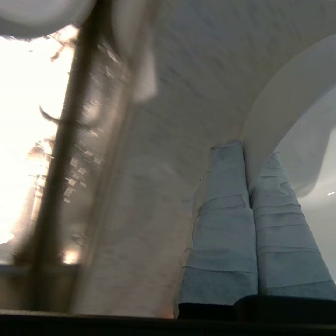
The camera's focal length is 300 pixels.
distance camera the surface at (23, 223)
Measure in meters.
Approximately 0.359 m.
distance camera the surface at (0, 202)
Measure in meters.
That's 0.348 m.
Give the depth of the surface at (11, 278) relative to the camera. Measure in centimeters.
The depth is 36.9 cm.
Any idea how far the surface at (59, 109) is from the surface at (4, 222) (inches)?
Close to 5.4 in.
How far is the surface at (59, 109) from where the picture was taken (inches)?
The surface at (59, 109) sits about 13.4 in away.
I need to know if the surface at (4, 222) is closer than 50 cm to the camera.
yes
